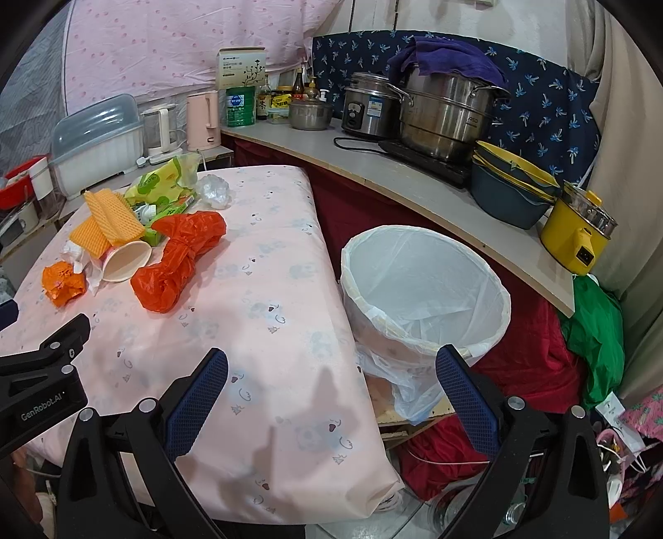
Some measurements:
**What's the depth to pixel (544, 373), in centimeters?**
Roughly 42.0 cm.

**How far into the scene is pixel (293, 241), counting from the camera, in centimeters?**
Roughly 36.6 cm.

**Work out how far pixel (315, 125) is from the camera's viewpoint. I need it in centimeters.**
Roughly 85.8 cm.

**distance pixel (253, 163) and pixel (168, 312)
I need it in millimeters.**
Roughly 780 mm.

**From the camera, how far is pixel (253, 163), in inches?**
Roughly 34.0 in.

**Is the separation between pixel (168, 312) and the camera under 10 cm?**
No.

